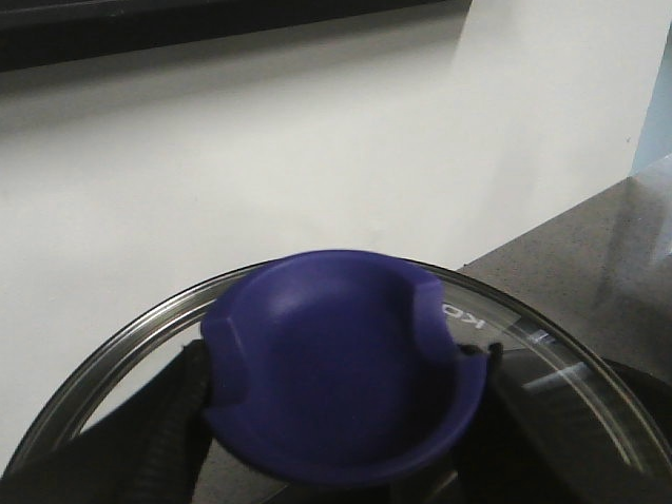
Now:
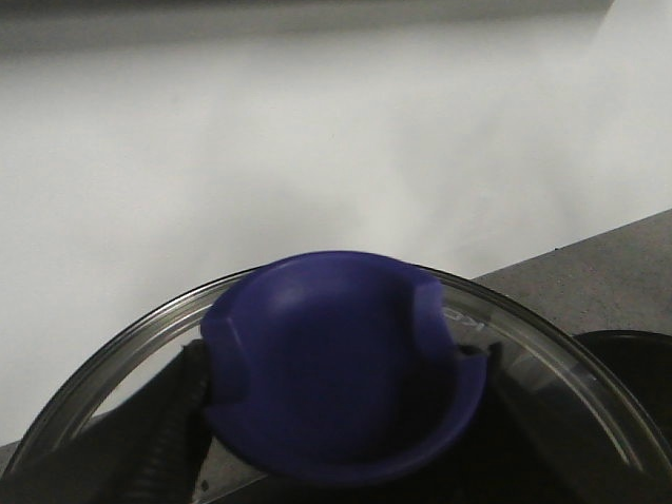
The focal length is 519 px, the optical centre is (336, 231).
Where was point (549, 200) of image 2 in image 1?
[445, 220]
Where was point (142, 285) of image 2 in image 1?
[3, 386]
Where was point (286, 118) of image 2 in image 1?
[135, 187]
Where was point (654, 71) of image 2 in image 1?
[522, 84]
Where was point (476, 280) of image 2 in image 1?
hidden
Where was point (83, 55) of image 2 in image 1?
out of view
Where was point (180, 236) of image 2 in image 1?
[37, 327]
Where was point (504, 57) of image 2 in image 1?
[364, 94]
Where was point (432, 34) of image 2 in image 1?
[280, 83]
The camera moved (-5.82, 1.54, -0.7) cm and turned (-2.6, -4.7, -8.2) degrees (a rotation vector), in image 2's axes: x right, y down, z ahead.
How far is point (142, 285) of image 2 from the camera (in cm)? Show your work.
In image 1: (3, 386)
Lens distortion: small
With the camera's turn undone = (3, 386) rotated by (2.6, 4.7, 8.2) degrees = (47, 311)
Shift in x = 47 - 142 = -95 px
Pixels from centre = 47 - 336 = -289 px
Depth = (focal length * move right - pixels from centre * move ahead) / shift = (519 * (-5.82) - (-289) * (-0.7)) / (-95) = (-3020.58 - 202.3) / (-95) = -3222.88 / (-95) = 33.9 cm
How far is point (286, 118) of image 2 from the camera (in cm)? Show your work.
In image 1: (135, 187)
Lens distortion: small
With the camera's turn undone = (135, 187) rotated by (2.6, 4.7, 8.2) degrees = (191, 140)
Shift in x = 191 - 286 = -95 px
Pixels from centre = 191 - 336 = -145 px
Depth = (focal length * move right - pixels from centre * move ahead) / shift = (519 * (-5.82) - (-145) * (-0.7)) / (-95) = (-3020.58 - 101.5) / (-95) = -3122.08 / (-95) = 32.9 cm
